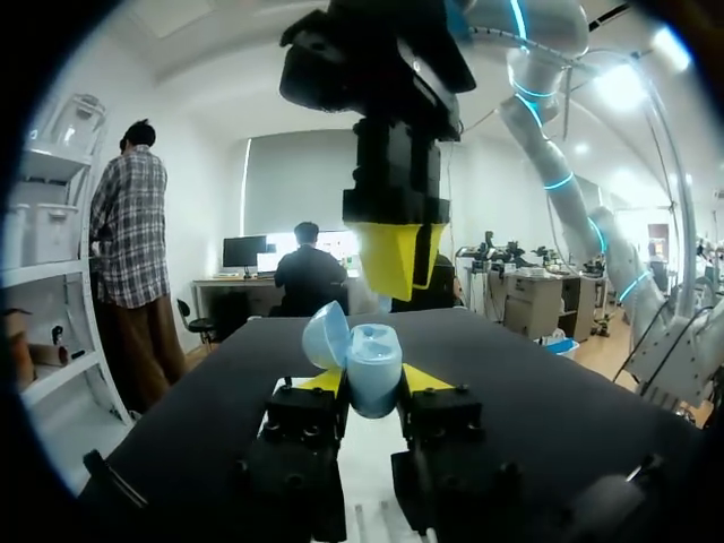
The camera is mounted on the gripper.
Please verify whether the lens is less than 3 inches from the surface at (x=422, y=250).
no

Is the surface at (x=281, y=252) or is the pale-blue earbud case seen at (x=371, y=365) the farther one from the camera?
Farther: the surface at (x=281, y=252)

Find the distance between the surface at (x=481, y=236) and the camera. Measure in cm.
Depth: 277.1 centimetres.

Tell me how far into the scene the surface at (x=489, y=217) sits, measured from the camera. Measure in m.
2.735 metres.

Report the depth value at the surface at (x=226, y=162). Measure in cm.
Somewhere near 234.9 centimetres.

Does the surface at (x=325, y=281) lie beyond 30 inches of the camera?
yes

